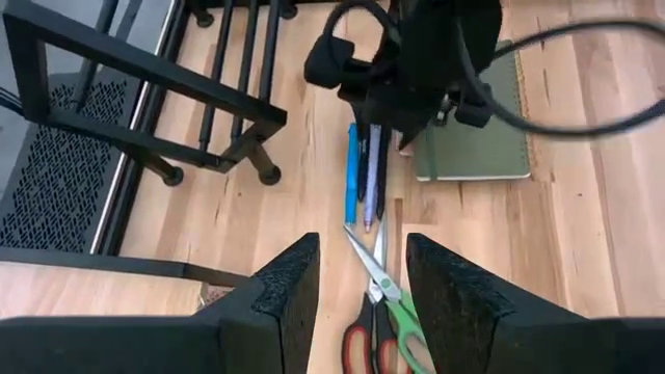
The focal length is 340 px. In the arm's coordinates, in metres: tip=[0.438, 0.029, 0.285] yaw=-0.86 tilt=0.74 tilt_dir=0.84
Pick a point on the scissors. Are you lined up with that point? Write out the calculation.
Scissors: at (398, 302)
Spot straight below the gripper: (374, 302)
Gap right in the image ≈ 0.025 m
Gap up in the image ≈ 0.000 m
Image right, in the arm's axes = (cos(yaw), sin(yaw)) = (cos(-0.86), sin(-0.86)) = (0.652, -0.758)
Image up, in the arm's axes = (-sin(yaw), cos(yaw)) = (0.758, 0.652)
Move = gap right * image right + gap up * image up = 0.025 * (0.652, -0.758) + 0.000 * (0.758, 0.652) = (0.016, -0.019) m
Goal = tip + move = (0.438, 0.029) + (0.016, -0.019) = (0.454, 0.010) m
Length of the move = sqrt(0.016^2 + (-0.019)^2) = 0.025 m
Lined up (within 0.02 m)? 0.025 >= 0.02, so no
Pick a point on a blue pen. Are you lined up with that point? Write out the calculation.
Blue pen: at (351, 157)
Spot straight below the gripper: (374, 302)
Gap right in the image ≈ -0.022 m
Gap up in the image ≈ 0.175 m
Image right, in the arm's axes = (cos(yaw), sin(yaw)) = (cos(-0.86), sin(-0.86)) = (0.652, -0.758)
Image up, in the arm's axes = (-sin(yaw), cos(yaw)) = (0.758, 0.652)
Move = gap right * image right + gap up * image up = -0.022 * (0.652, -0.758) + 0.175 * (0.758, 0.652) = (0.118, 0.131) m
Goal = tip + move = (0.438, 0.029) + (0.118, 0.131) = (0.556, 0.160) m
Length of the move = sqrt(0.118^2 + 0.131^2) = 0.176 m
Lined up (within 0.02 m)? 0.176 >= 0.02, so no
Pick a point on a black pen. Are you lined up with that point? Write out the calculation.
Black pen: at (384, 144)
Spot straight below the gripper: (374, 302)
Gap right in the image ≈ 0.020 m
Gap up in the image ≈ 0.191 m
Image right, in the arm's axes = (cos(yaw), sin(yaw)) = (cos(-0.86), sin(-0.86)) = (0.652, -0.758)
Image up, in the arm's axes = (-sin(yaw), cos(yaw)) = (0.758, 0.652)
Move = gap right * image right + gap up * image up = 0.020 * (0.652, -0.758) + 0.191 * (0.758, 0.652) = (0.158, 0.109) m
Goal = tip + move = (0.438, 0.029) + (0.158, 0.109) = (0.596, 0.138) m
Length of the move = sqrt(0.158^2 + 0.109^2) = 0.192 m
Lined up (within 0.02 m)? 0.192 >= 0.02, so no
